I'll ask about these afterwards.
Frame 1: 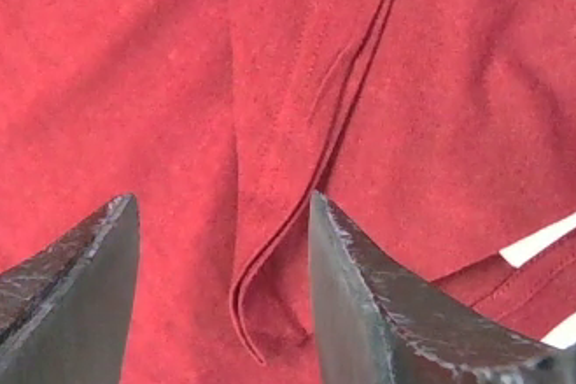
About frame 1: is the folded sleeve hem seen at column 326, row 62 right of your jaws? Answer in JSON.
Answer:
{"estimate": true}
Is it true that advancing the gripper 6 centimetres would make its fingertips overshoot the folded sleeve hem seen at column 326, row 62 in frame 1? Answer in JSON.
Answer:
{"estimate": false}
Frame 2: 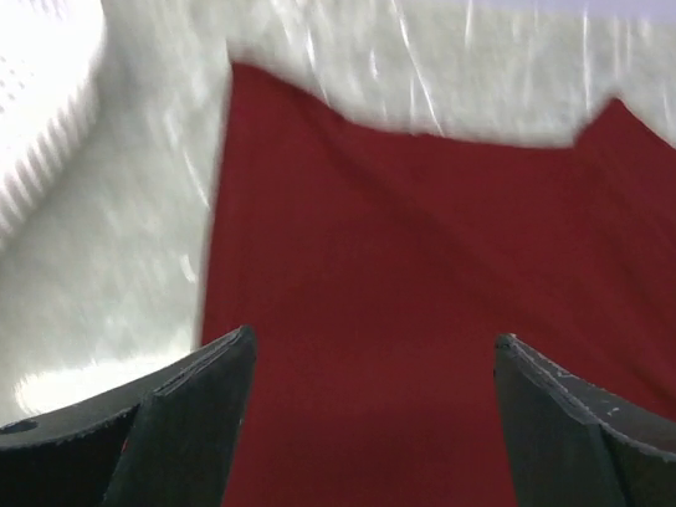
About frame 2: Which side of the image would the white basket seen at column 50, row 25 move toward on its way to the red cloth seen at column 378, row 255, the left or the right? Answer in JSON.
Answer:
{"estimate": "right"}
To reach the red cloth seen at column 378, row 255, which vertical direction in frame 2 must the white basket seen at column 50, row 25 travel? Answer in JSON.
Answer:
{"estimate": "down"}
